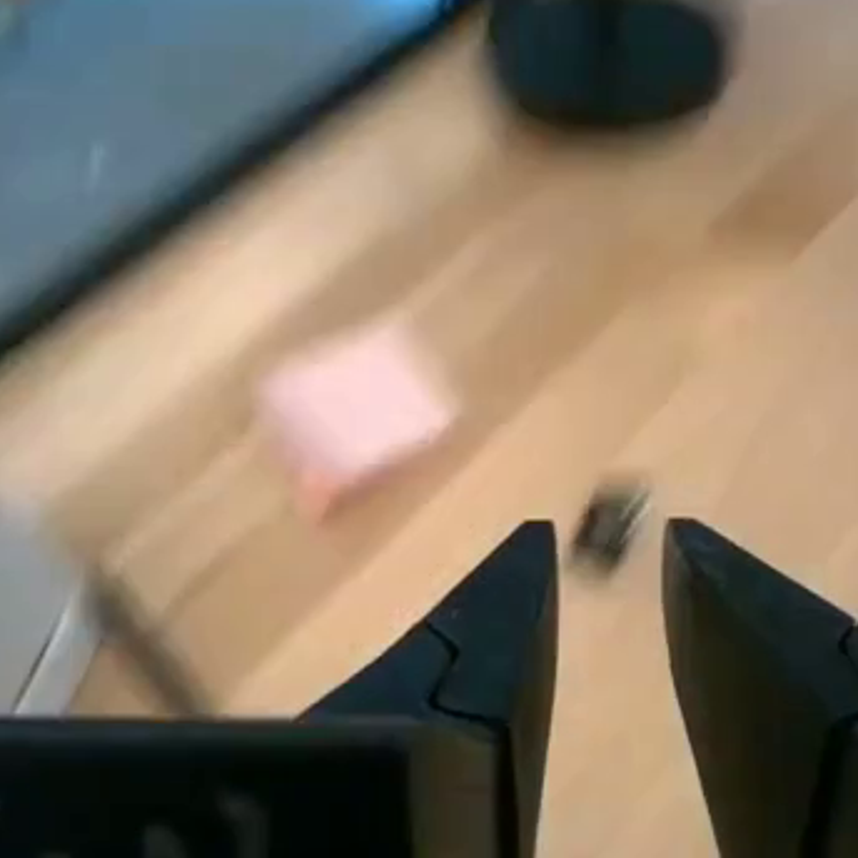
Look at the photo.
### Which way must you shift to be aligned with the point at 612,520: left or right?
Right

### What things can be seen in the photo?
A pink block-like object, a small dark object, a round black object, part of a dark-edged grey panel, and black gripper fingers over a wooden surface.

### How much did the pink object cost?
Can't tell from the photo.

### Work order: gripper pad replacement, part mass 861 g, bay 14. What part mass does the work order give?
861 g

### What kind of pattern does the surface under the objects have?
Light wood-grain planks.

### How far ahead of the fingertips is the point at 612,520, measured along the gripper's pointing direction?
20.3 cm

